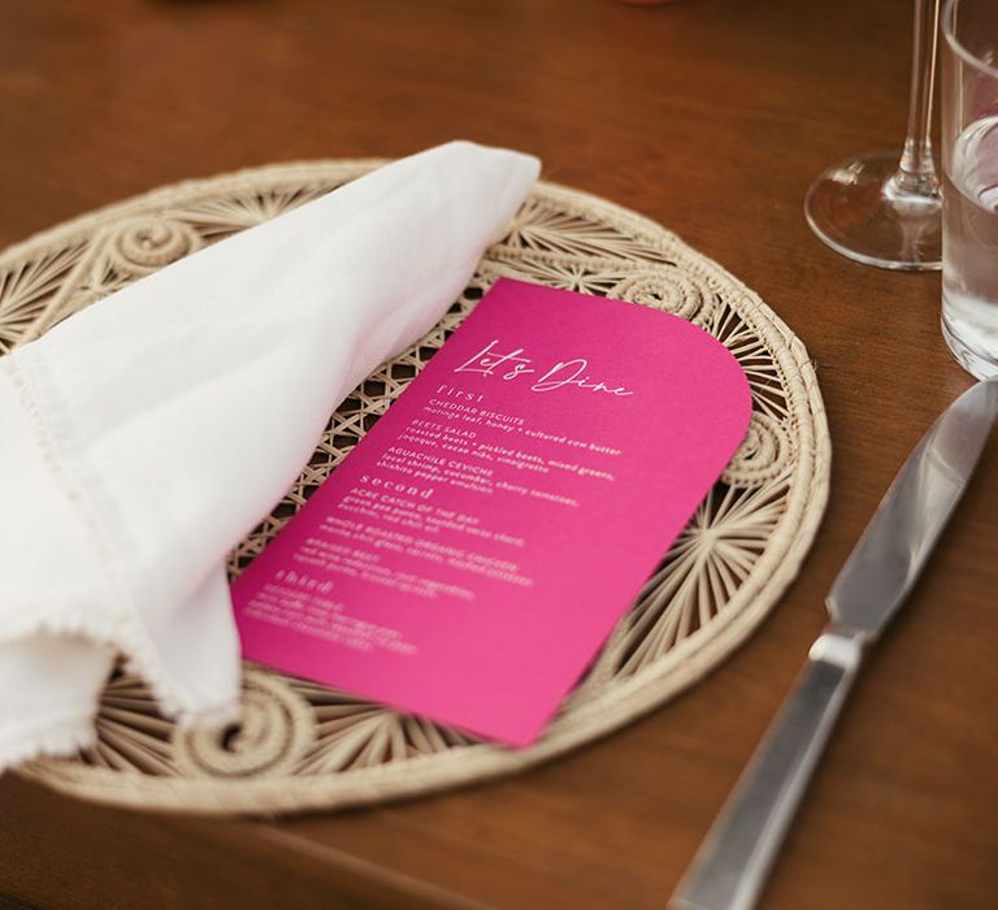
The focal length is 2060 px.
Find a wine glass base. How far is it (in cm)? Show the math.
Position in the image: (876, 215)
Endpoints: (815, 181), (941, 251)
Size in the image = √((941 − 815)² + (251 − 181)²) = 144 px
Real size ≈ 6.2 cm
Distance = focal length × real size ÷ size in the image = 2060 × 6.2 ÷ 144 = 88.7 cm
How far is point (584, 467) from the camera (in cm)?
75.2
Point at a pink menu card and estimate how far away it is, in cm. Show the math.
Position in the image: (502, 510)
Endpoints: (311, 677), (701, 330)
Size in the image = √((701 − 311)² + (677 − 330)²) = 522 px
Real size ≈ 18.7 cm
Distance = focal length × real size ÷ size in the image = 2060 × 18.7 ÷ 522 = 73.8 cm
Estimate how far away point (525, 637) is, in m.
0.694
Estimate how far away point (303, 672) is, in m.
0.691
